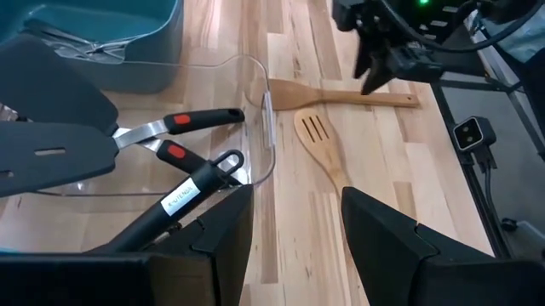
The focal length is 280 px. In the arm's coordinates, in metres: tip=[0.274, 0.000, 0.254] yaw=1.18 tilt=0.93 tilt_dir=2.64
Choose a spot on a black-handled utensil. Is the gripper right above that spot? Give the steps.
Black-handled utensil: pixel (188, 191)
Spot straight below the gripper: (250, 288)
Error right in the image ≈ -0.056 m
Error up in the image ≈ 0.034 m
Image right, in the arm's axes = (cos(yaw), sin(yaw)) = (cos(1.18), sin(1.18)) = (0.381, 0.925)
Image up, in the arm's axes = (-sin(yaw), cos(yaw)) = (-0.925, 0.381)
Move = error right × image right + error up × image up = -0.056 × (0.381, 0.925) + 0.034 × (-0.925, 0.381) = (-0.053, -0.039) m
Goal = tip + move = (0.274, 0.000) + (-0.053, -0.039) = (0.221, -0.039) m
Length of the move = √((-0.053)² + (-0.039)²) = 0.066 m
Lined up (within 0.02 m)? 0.066 ≥ 0.02, so no
